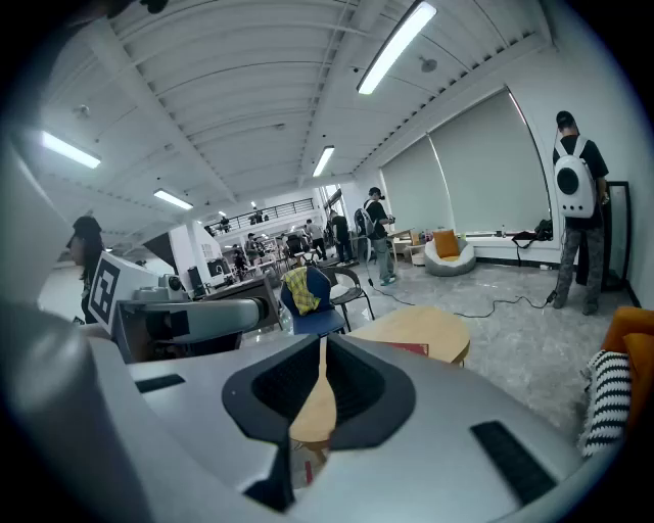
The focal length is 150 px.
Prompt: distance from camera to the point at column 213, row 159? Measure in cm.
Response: Around 208.8 cm.

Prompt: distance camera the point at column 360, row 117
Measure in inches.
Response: About 81.4 in.

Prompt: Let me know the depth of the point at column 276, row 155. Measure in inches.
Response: 108.4 in from the camera.

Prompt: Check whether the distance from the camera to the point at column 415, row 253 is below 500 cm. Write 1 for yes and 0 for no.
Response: 1

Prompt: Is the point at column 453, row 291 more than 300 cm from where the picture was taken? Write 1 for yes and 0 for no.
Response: 0

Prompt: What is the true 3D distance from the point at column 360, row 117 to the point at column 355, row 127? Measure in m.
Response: 0.268 m or so.

